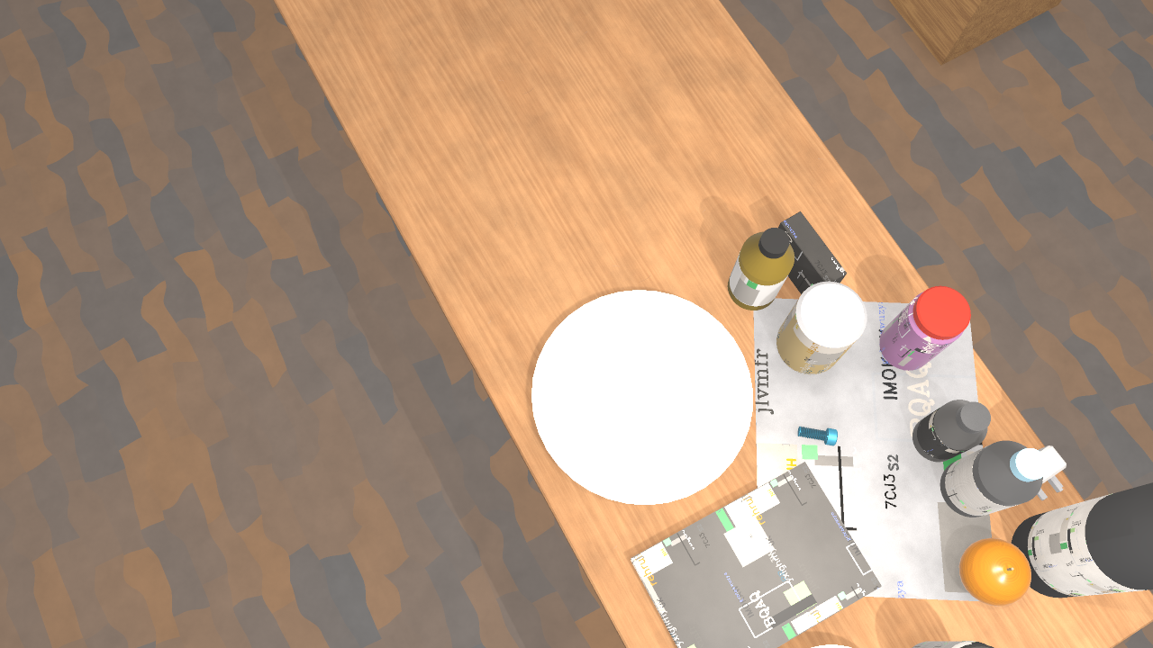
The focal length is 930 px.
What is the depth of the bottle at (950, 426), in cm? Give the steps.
Actual size: about 5.1 cm
Edges: (941, 407), (963, 452)
Size in pixels = sqrt((963 - 941)^2 + (452 - 407)^2) = 50 px
Depth = focal length * actual size / size in pixels = 930 * 5.1 / 50 = 94.9 cm
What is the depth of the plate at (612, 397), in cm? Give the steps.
Actual size: about 24.6 cm
Edges: (531, 397), (752, 397)
Size in pixels = 752 - 531 = 221 px
Depth = focal length * actual size / size in pixels = 930 * 24.6 / 221 = 103.5 cm
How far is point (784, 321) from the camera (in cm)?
105.3
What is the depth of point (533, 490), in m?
1.747
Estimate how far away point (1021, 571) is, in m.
0.935
